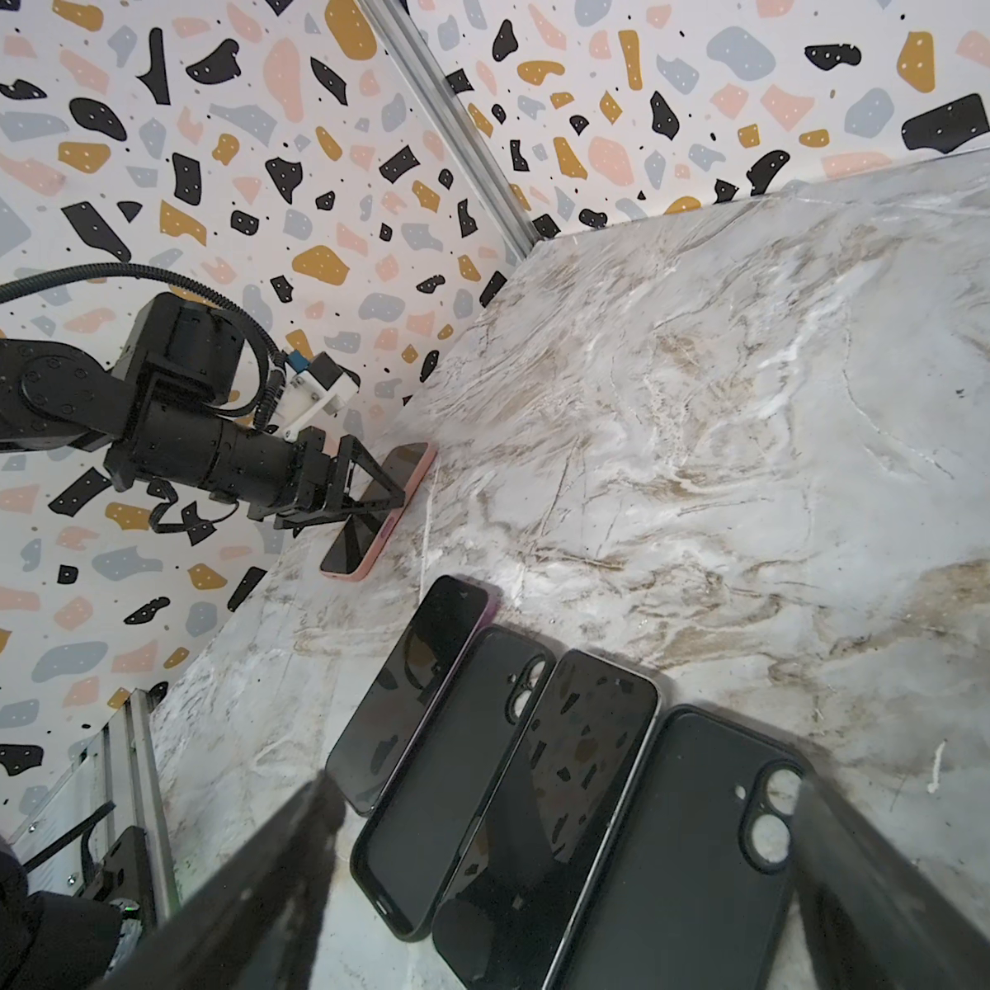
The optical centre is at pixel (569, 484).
Report the vector from the camera to the bare black phone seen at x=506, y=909 as three numbers in mm, with axes x right, y down, z forward.
-26, 180, 254
